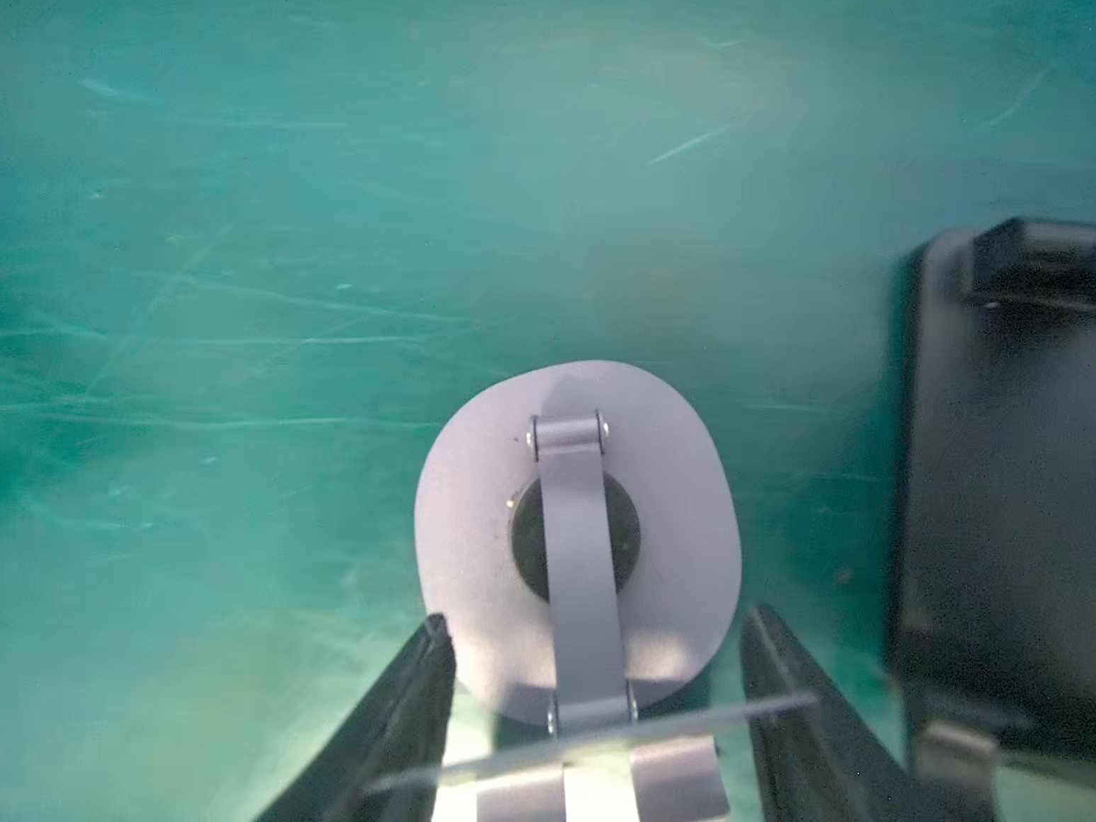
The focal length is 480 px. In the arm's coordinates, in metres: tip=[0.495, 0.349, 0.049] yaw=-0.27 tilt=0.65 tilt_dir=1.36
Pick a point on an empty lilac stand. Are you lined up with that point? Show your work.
Empty lilac stand: pixel (478, 501)
Where the gripper would land, going straight down: (583, 625)
Gap right in the picture: about -0.029 m
Gap up in the picture: about 0.022 m
Picture right, in the arm's axes = (cos(yaw), sin(yaw)) = (cos(-0.27), sin(-0.27)) = (0.964, -0.267)
Picture up, in the arm's axes = (-sin(yaw), cos(yaw)) = (0.267, 0.964)
Move = gap right * picture right + gap up * picture up = -0.029 * (0.964, -0.267) + 0.022 * (0.267, 0.964) = (-0.022, 0.029) m
Goal = tip + move = (0.495, 0.349) + (-0.022, 0.029) = (0.473, 0.378) m
Length of the move = sqrt((-0.022)^2 + 0.029^2) = 0.036 m
Lined up (within 0.02 m)? 0.036 >= 0.02, so no
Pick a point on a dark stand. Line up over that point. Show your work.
Dark stand: pixel (1079, 501)
Where the gripper would land, going straight down: (583, 625)
Gap right in the picture: about 0.121 m
Gap up in the picture: about 0.022 m
Picture right, in the arm's axes = (cos(yaw), sin(yaw)) = (cos(-0.27), sin(-0.27)) = (0.964, -0.267)
Picture up, in the arm's axes = (-sin(yaw), cos(yaw)) = (0.267, 0.964)
Move = gap right * picture right + gap up * picture up = 0.121 * (0.964, -0.267) + 0.022 * (0.267, 0.964) = (0.123, -0.011) m
Goal = tip + move = (0.495, 0.349) + (0.123, -0.011) = (0.618, 0.338) m
Length of the move = sqrt(0.123^2 + (-0.011)^2) = 0.123 m
Lined up before moving (within 0.02 m)? 0.123 >= 0.02, so no
